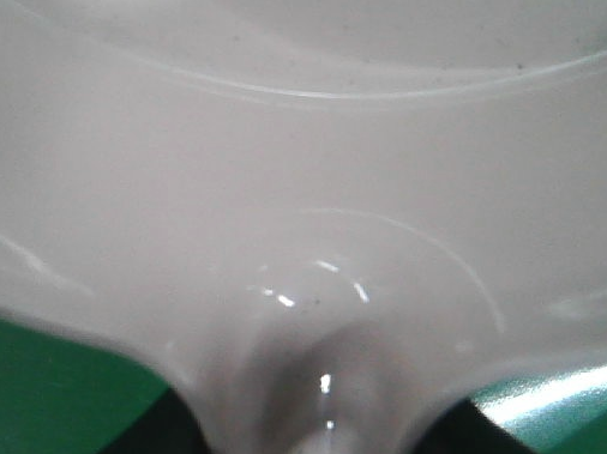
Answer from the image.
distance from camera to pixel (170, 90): 11.8 centimetres
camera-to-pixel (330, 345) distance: 10.2 centimetres
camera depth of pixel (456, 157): 11.5 centimetres
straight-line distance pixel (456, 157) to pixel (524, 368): 6.8 centimetres
